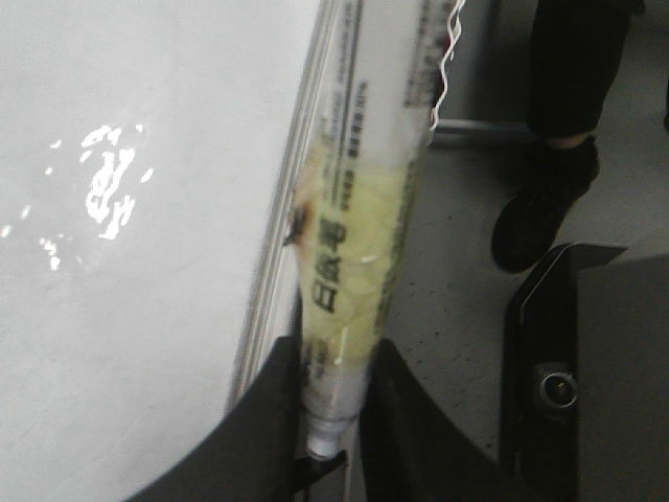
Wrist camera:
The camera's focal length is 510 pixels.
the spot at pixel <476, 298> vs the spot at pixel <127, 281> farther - the spot at pixel <476, 298>
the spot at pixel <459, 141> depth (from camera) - 1125 millimeters
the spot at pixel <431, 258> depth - 1050 millimeters
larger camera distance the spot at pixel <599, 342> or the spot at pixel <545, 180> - the spot at pixel <545, 180>
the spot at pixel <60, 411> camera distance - 151 millimeters
